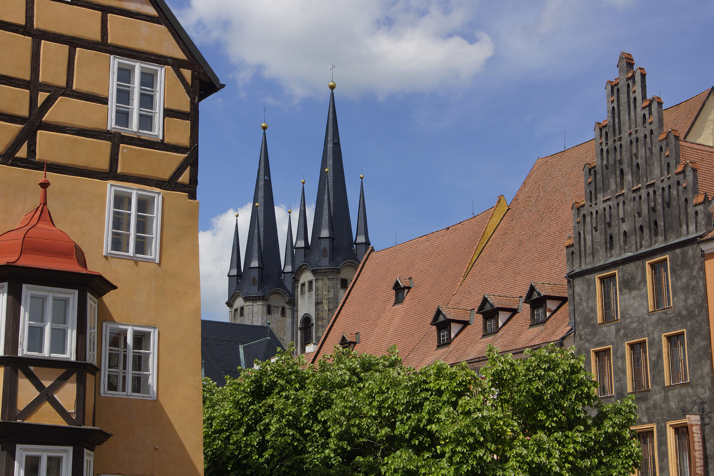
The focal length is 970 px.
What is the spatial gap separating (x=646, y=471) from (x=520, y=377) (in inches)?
224

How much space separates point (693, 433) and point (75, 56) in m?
15.6

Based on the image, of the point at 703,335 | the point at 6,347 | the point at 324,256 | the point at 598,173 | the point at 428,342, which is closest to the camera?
the point at 6,347

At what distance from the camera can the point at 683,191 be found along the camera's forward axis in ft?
79.0

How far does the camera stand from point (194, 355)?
16969 millimetres

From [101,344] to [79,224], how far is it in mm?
2086

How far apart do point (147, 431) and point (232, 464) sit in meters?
8.03

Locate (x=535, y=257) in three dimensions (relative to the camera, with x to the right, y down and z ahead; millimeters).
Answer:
(5800, 636, 31406)

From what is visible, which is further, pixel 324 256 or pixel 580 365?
pixel 324 256

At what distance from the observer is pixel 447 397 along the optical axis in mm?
20969

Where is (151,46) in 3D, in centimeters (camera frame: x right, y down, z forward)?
(-376, -350, 1773)

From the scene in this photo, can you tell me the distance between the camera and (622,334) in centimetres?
2492

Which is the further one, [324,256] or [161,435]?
[324,256]

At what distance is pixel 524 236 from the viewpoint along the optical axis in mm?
33094

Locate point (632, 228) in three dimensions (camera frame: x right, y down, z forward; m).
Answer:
(7.25, -0.26, 25.50)

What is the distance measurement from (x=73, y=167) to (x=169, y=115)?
81.6 inches

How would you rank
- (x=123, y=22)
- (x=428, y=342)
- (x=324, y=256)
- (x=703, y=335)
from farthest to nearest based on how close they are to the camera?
(x=324, y=256) > (x=428, y=342) > (x=703, y=335) > (x=123, y=22)

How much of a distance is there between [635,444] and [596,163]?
997cm

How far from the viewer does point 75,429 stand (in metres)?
14.3

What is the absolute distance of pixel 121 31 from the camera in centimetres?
1745

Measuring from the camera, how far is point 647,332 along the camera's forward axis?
2409 centimetres

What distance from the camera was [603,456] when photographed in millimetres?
19688

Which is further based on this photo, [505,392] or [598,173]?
[598,173]
